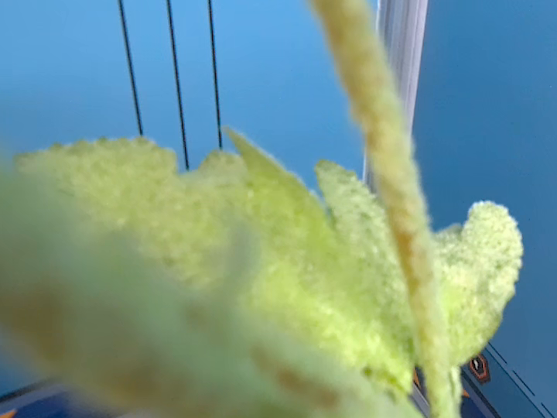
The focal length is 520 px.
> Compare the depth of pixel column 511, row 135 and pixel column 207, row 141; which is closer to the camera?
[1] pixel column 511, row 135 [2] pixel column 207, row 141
1
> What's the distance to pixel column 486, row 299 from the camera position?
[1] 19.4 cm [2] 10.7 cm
2
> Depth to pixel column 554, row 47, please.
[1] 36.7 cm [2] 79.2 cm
1
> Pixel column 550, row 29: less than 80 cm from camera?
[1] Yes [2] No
1
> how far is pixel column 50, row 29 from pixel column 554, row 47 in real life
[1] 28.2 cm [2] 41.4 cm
2
